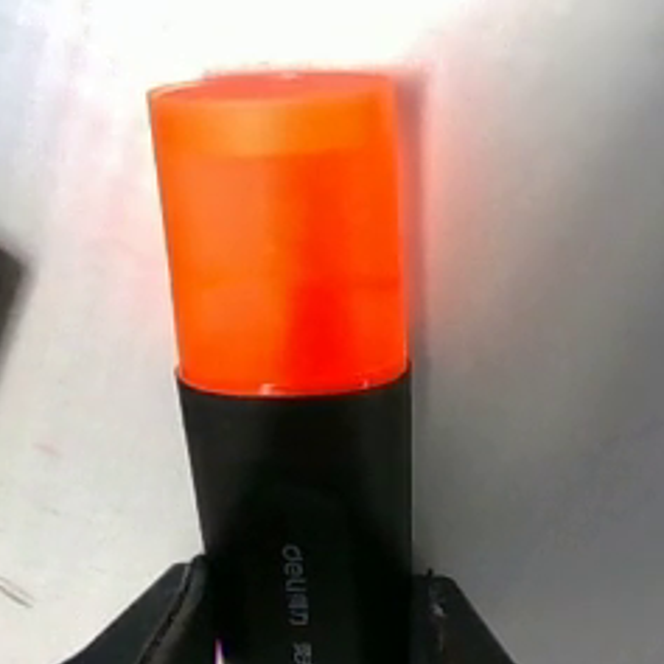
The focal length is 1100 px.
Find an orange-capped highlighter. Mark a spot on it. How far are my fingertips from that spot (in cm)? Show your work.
Where the fingertips would meet: pixel (314, 597), depth: about 14.9 cm
Orange-capped highlighter: pixel (278, 166), depth: about 11.2 cm
Forward = object depth - fingertip depth = 11.2 - 14.9 = -3.7 cm
Right of the fingertips: about -0.2 cm
Down from the fingertips: about -4.8 cm
Straight-line distance = sqrt(forward^2 + right^2 + down^2) = sqrt((-3.7)^2 + (-0.2)^2 + (-4.8)^2) = 6.1 cm
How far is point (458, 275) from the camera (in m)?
0.13
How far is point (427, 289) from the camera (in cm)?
13.1
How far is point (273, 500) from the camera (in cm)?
13.4
